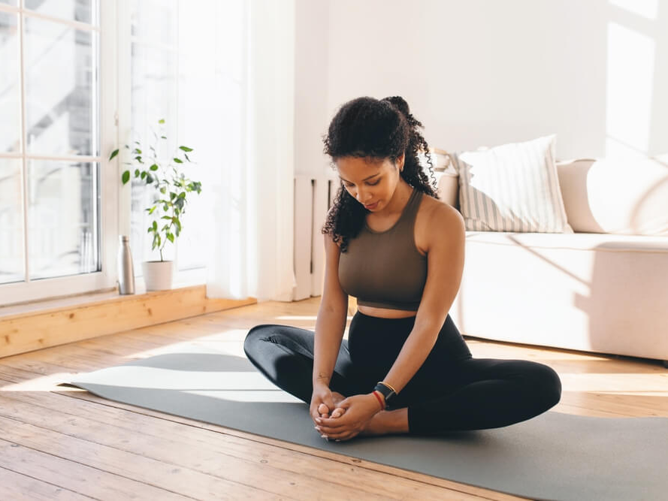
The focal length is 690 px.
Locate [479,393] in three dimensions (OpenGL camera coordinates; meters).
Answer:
(0.35, -0.34, -1.66)

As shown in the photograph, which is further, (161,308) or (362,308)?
(161,308)

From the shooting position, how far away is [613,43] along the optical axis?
3.61m

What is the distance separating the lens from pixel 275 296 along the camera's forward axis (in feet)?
12.1

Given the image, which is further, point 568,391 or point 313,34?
point 313,34

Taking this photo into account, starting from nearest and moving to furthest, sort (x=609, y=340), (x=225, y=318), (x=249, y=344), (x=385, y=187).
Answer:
1. (x=385, y=187)
2. (x=249, y=344)
3. (x=609, y=340)
4. (x=225, y=318)

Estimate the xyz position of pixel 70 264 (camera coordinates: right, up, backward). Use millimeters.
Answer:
(-1158, -63, -3010)

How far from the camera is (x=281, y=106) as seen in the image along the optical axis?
3726 mm

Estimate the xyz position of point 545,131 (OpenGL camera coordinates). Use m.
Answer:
(1.16, 0.65, -3.79)

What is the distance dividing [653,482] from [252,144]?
2.54 meters

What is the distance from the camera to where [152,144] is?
338 centimetres

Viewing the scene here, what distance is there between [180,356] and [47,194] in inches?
37.1

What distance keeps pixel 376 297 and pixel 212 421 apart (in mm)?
560

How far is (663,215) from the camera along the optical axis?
310 centimetres

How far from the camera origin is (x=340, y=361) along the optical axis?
1929mm

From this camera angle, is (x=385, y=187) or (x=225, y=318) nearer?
(x=385, y=187)

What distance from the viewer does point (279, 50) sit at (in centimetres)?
367

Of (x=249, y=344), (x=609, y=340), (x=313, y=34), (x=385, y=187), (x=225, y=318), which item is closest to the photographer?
(x=385, y=187)

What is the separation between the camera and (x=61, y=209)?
2955mm

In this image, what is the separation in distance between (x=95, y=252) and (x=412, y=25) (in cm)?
229

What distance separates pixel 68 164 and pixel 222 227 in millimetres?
802

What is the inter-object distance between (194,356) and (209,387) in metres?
0.42

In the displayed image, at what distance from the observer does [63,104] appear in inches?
116
